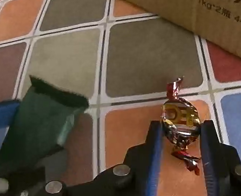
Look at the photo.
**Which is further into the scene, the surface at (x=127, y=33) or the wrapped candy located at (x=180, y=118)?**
surface at (x=127, y=33)

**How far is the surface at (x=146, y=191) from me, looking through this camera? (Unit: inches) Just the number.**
3.0

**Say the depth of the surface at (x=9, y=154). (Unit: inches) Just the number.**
5.1

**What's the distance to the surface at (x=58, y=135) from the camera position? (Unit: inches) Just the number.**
4.8

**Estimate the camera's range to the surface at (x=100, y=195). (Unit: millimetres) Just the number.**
73

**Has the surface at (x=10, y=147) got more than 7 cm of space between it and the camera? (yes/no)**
yes

